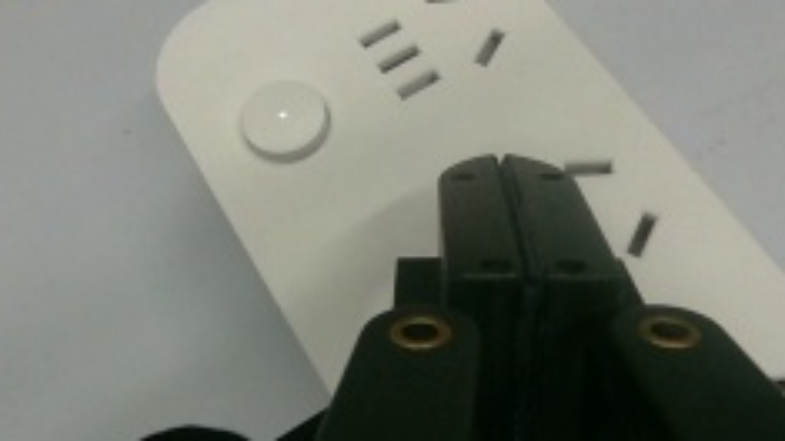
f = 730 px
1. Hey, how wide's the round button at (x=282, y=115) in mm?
Roughly 15 mm.
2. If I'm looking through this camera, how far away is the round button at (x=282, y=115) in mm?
Roughly 125 mm.
